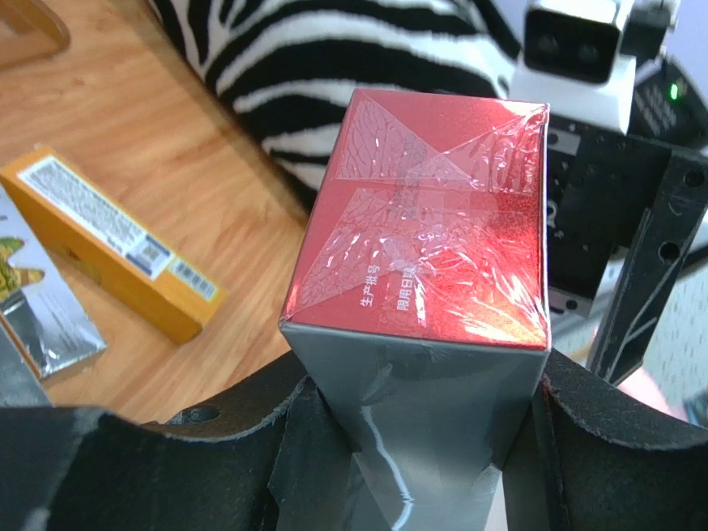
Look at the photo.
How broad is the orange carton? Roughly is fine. 2 in.
